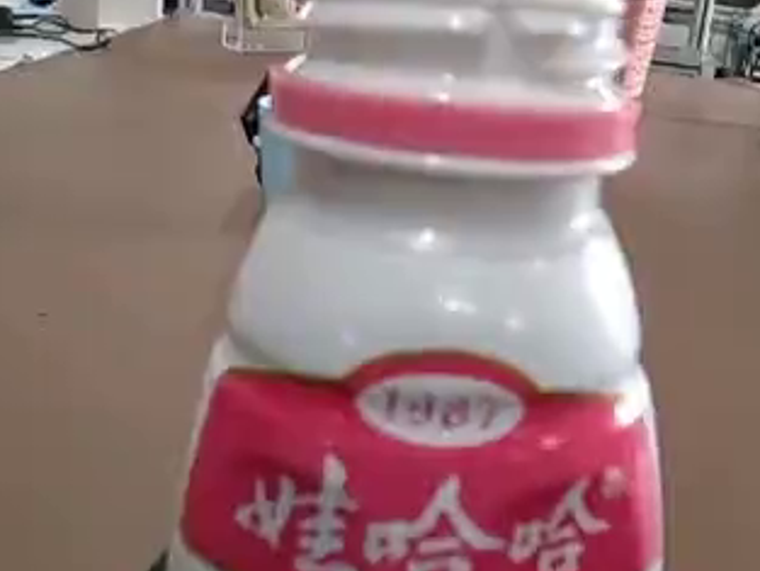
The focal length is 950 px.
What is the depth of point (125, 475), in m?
0.34
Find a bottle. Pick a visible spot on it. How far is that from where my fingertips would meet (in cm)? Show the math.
Where the fingertips would meet: at (415, 533), depth ≈ 15.6 cm
Bottle: at (416, 564), depth ≈ 8.5 cm
Ahead = object depth − fingertip depth = 8.5 − 15.6 = -7.1 cm
Right of the fingertips ≈ 0.4 cm
Down from the fingertips ≈ -2.0 cm
Straight-line distance = √(ahead² + right² + down²) = √((-7.1)² + 0.4² + (-2.0)²) = 7.4 cm
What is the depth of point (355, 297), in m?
0.09
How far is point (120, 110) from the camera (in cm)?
92.1
